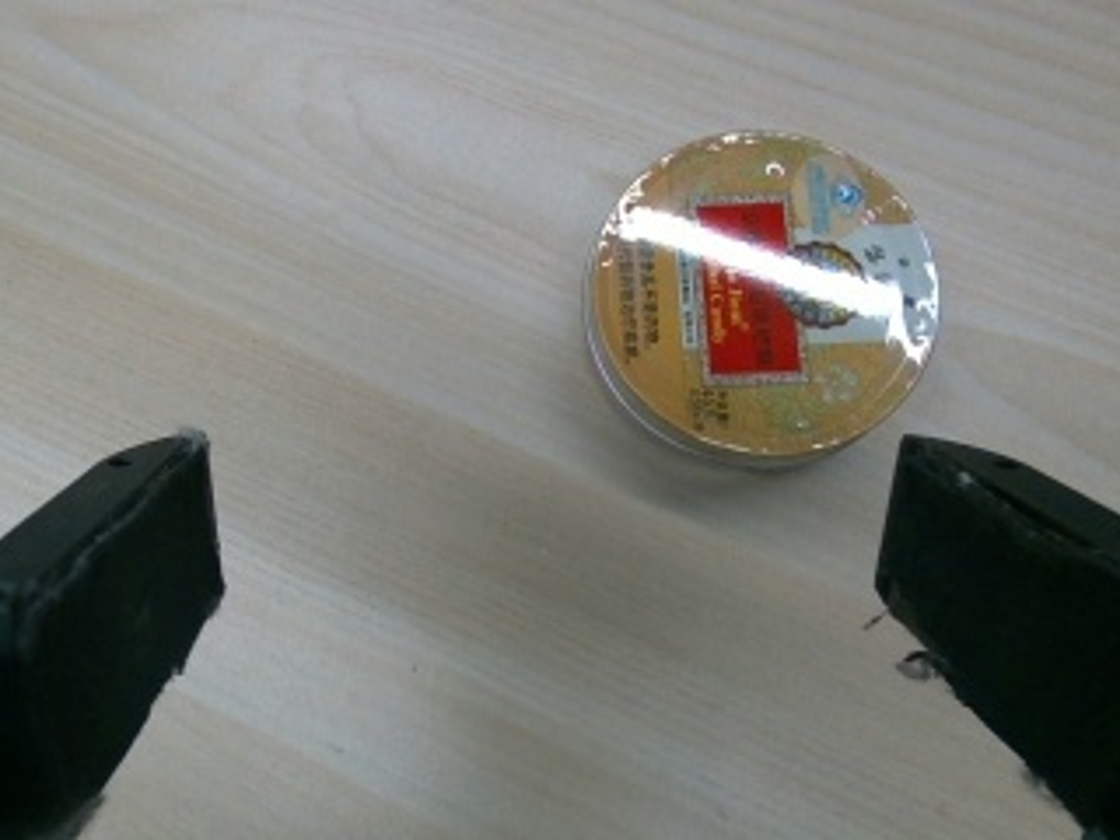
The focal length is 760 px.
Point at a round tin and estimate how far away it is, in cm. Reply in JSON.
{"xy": [764, 271], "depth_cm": 15.3}
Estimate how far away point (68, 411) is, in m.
0.18
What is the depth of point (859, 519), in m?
0.17
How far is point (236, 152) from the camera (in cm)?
19.3
